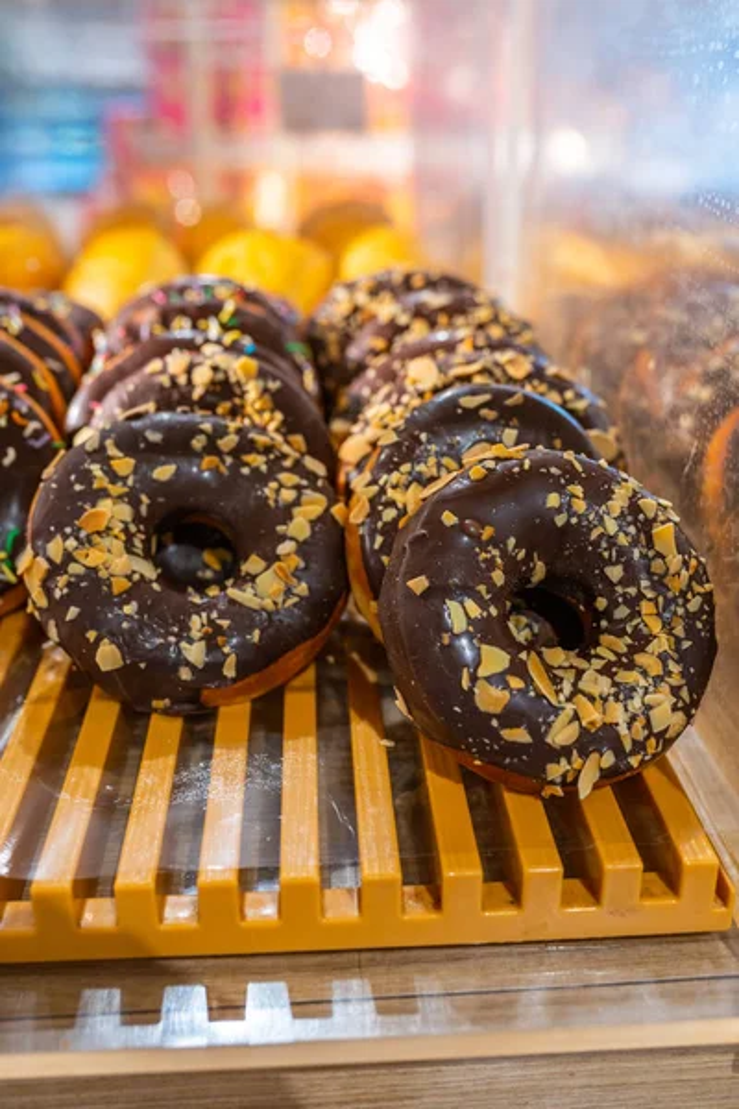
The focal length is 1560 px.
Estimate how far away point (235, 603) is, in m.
0.430
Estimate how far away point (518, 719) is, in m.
0.391
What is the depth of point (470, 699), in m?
0.391
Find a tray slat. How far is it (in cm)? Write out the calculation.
Pixel: (300, 804)
Endpoints: (300, 675), (303, 926)
Apparent size = √((303 − 300)² + (926 − 675)²) = 251 px
Physical size ≈ 6.5 cm
Depth = focal length × physical size ÷ apparent size = 1560 × 6.5 ÷ 251 = 40.4 cm
